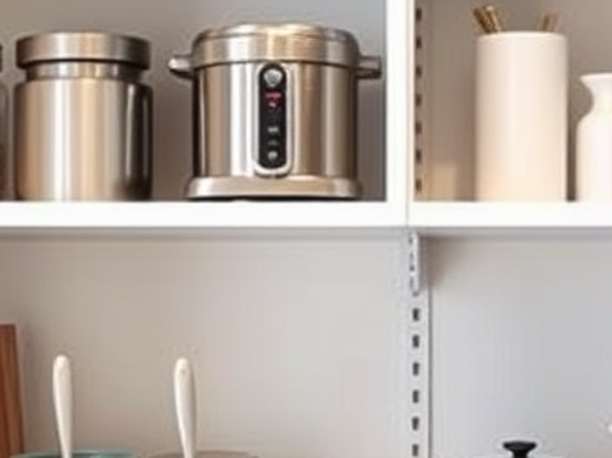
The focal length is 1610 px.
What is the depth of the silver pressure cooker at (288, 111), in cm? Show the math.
Edge pixels: (169, 73), (381, 73)
Physical span ≈ 21.4 cm
Span in the image = 381 − 169 = 212 px
Distance = focal length × physical span / span in the image = 1610 × 21.4 / 212 = 162.5 cm
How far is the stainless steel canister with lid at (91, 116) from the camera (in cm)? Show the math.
Edge pixels: (82, 31), (82, 203)
Physical span ≈ 18.0 cm
Span in the image = 203 − 31 = 172 px
Distance = focal length × physical span / span in the image = 1610 × 18.0 / 172 = 168.5 cm
